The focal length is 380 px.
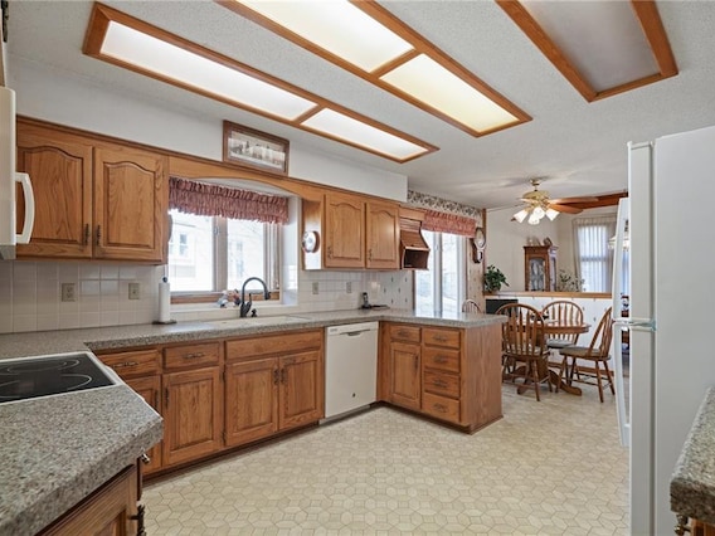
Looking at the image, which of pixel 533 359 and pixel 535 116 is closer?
pixel 535 116

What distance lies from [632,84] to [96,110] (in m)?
3.17

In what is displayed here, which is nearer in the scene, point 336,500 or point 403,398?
point 336,500

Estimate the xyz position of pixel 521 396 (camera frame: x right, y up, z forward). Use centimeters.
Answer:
(164, -128, 379)

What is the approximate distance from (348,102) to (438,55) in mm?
707

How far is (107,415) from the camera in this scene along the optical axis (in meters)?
0.90

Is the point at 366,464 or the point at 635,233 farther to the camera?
the point at 366,464

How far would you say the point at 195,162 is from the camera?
8.79ft

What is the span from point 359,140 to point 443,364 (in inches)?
76.8

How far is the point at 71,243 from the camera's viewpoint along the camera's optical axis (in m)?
2.15

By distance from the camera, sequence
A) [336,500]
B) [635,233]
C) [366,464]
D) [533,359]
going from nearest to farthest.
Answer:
[635,233], [336,500], [366,464], [533,359]

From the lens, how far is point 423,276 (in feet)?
16.5

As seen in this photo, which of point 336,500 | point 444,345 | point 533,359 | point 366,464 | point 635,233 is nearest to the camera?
point 635,233

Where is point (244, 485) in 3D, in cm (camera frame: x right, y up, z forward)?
(-65, -125, 220)

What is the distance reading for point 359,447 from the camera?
8.76 feet

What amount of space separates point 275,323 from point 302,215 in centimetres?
122

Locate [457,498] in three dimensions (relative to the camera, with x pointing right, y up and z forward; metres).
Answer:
(0.54, -1.25, 2.06)

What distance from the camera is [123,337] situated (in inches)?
81.1

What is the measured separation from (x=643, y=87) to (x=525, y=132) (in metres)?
0.80

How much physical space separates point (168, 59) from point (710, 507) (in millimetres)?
2583

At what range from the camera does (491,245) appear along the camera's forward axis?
612 centimetres

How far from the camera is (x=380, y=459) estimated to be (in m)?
2.48

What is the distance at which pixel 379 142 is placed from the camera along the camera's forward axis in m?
3.21
